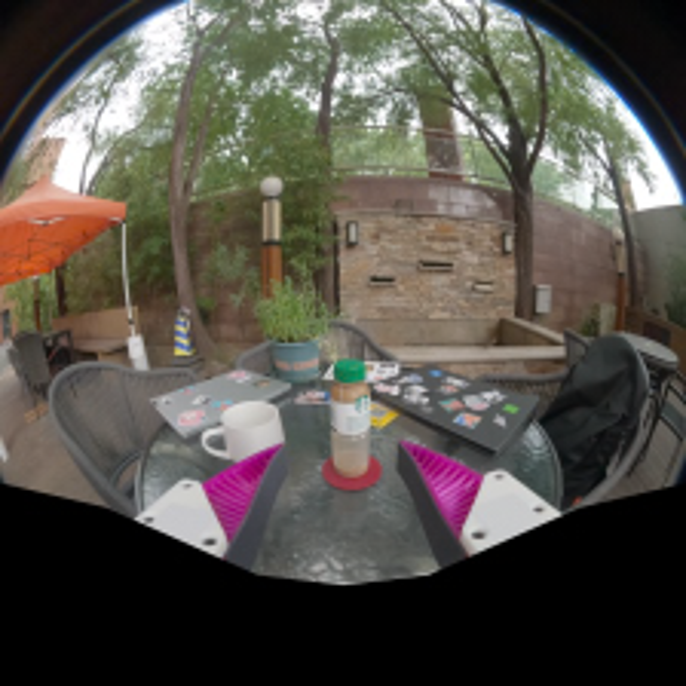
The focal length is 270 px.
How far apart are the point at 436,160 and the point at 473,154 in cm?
68.2

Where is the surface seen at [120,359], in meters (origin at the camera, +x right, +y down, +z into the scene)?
(-2.746, 0.228, 2.430)

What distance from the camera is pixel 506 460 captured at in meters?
0.35

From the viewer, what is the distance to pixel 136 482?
0.893 feet

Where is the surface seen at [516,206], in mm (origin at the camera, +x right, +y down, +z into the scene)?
(2553, -1989, 2949)

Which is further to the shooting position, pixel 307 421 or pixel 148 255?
pixel 148 255

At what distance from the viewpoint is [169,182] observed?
8.102ft

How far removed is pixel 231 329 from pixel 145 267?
168.9 centimetres

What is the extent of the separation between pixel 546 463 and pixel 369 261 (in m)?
3.32

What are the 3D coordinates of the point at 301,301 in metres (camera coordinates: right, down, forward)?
(-0.111, -0.106, 0.706)

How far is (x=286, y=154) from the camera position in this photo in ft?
8.16

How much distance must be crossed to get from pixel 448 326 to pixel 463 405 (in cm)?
327.8

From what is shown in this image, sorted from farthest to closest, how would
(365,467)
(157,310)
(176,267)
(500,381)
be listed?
(157,310)
(176,267)
(500,381)
(365,467)

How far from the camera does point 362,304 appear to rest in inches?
139.44

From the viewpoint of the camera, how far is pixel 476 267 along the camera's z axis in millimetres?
3312

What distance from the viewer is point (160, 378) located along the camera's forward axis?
2.716 feet

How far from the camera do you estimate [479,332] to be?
353.5cm

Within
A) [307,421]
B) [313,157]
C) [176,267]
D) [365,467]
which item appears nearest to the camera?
[365,467]

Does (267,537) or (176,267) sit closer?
(267,537)

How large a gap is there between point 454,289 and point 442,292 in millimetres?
187

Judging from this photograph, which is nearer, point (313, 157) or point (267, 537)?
point (267, 537)

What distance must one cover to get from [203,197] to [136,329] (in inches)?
81.17

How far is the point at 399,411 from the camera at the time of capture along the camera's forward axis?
0.55m
